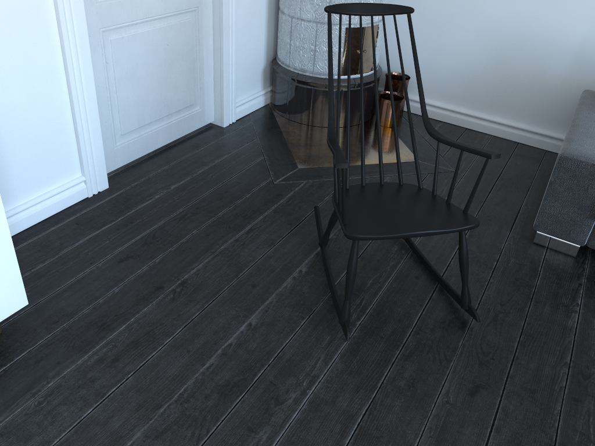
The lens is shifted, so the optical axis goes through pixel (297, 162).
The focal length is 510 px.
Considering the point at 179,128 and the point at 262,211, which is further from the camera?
the point at 179,128

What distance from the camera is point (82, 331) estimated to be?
1794 mm

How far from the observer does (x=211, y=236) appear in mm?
2315

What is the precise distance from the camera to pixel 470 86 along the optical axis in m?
3.44

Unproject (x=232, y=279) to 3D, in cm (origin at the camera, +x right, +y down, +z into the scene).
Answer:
(-27, 48, 208)

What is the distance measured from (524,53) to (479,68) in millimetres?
288

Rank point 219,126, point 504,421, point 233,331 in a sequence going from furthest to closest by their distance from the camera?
point 219,126 > point 233,331 > point 504,421

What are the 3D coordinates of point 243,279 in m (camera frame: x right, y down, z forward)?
(-0.22, 0.48, 2.08)

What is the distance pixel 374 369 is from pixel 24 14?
1859 millimetres

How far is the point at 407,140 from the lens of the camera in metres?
3.31

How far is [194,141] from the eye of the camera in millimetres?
3108

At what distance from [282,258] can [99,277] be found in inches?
29.4

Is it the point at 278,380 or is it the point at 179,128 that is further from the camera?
the point at 179,128

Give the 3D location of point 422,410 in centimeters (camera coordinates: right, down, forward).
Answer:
(39, 78, 161)

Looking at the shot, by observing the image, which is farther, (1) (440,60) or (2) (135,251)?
(1) (440,60)

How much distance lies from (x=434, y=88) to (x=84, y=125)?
232 cm

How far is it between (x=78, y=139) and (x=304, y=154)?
1264 millimetres

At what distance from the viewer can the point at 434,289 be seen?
6.90 feet

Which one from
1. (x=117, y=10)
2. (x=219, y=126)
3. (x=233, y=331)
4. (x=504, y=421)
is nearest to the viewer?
(x=504, y=421)

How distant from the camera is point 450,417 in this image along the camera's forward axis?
1594mm

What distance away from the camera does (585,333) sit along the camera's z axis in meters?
1.94

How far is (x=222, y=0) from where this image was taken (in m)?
2.93

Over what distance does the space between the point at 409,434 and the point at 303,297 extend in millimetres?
637
